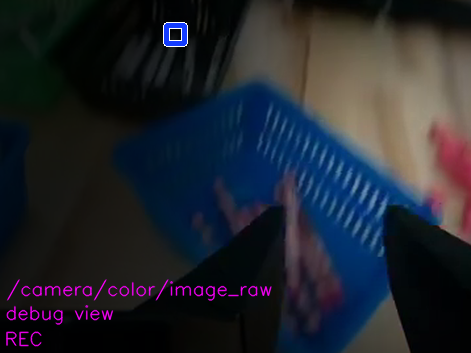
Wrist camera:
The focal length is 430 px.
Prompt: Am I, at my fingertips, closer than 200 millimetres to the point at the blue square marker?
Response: No

